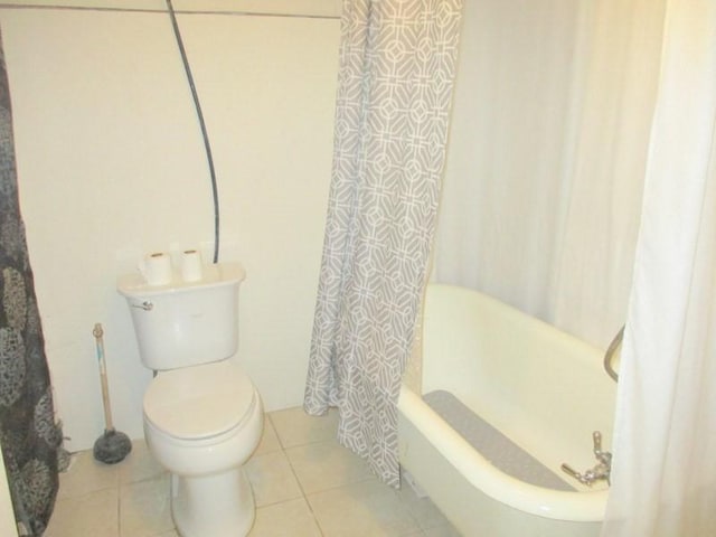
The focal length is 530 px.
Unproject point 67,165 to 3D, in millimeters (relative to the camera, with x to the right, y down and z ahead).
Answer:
(-1076, -384, 1981)

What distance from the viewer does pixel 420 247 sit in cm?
165

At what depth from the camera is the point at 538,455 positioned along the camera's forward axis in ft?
6.57

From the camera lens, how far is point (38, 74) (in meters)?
1.87

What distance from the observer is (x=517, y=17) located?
208 centimetres

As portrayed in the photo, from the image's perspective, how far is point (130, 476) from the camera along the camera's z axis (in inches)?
86.2

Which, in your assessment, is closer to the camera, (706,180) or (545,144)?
(706,180)

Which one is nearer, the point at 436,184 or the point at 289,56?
the point at 436,184

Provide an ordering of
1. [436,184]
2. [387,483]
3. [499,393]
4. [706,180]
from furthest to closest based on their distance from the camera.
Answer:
1. [499,393]
2. [387,483]
3. [436,184]
4. [706,180]

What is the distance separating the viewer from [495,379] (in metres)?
2.31

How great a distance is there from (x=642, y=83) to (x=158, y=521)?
86.4 inches

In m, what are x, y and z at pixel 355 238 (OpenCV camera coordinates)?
(-0.01, -0.11, 1.96)

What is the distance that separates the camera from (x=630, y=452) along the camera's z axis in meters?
1.09

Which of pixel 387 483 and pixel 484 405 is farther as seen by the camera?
pixel 484 405

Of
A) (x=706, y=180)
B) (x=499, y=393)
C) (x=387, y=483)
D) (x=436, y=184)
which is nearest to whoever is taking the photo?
(x=706, y=180)

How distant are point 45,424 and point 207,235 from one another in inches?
35.6

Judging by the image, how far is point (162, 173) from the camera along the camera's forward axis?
2117 millimetres

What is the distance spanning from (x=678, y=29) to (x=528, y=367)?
1.49 m

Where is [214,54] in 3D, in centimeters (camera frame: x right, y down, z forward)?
(-55, -82, 205)

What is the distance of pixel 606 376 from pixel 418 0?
1.34 metres

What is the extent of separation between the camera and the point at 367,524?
194 centimetres

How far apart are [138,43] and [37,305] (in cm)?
104

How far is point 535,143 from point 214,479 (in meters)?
1.71
